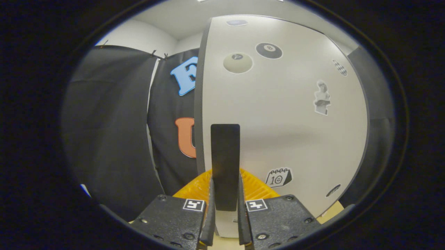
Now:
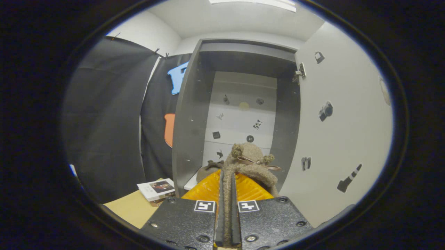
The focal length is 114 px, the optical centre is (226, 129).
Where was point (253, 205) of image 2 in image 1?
on the gripper
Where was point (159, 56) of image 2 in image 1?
[157, 58]
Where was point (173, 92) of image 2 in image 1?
[180, 93]
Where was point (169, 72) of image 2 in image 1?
[172, 72]
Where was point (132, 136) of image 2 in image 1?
[141, 149]
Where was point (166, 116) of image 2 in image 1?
[177, 121]
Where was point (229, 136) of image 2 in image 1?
hidden
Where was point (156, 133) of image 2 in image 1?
[169, 143]
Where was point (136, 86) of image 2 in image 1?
[136, 92]
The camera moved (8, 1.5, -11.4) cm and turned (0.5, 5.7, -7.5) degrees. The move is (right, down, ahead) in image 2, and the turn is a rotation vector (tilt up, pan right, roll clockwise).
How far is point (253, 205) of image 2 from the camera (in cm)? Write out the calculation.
Match in image 1: it moves with the camera, so can't triangulate
Depth by eye ≈ 6.6 cm
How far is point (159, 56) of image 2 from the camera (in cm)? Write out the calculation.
Match in image 1: (157, 58)
Lens distortion: too large to triangulate
Depth by eye ≈ 78.6 cm
